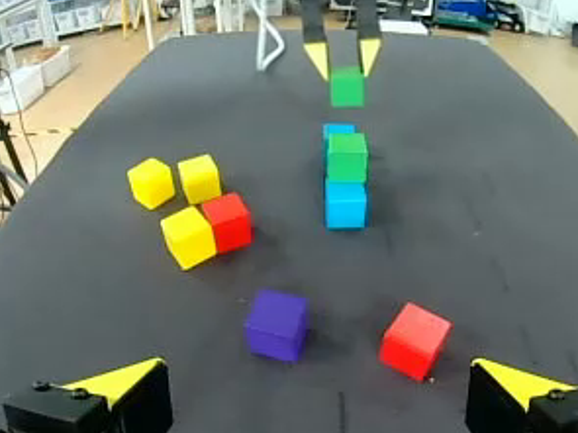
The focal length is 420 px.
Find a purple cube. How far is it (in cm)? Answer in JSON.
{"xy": [275, 328], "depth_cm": 22.7}
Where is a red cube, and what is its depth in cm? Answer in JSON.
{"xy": [414, 341], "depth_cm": 22.0}
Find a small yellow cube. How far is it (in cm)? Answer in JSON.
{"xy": [153, 191], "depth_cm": 34.3}
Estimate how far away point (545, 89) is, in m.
2.646
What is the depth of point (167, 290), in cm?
27.8
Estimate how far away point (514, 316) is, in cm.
26.4
